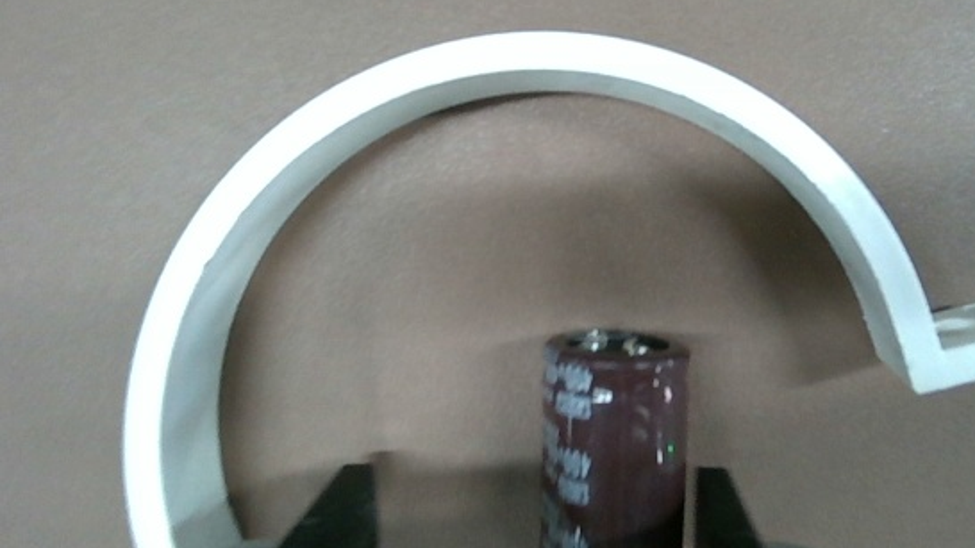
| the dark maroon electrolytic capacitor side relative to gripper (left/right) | Right. |
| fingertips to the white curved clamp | 0.103 m. |
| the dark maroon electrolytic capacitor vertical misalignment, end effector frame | 0.023 m up. |
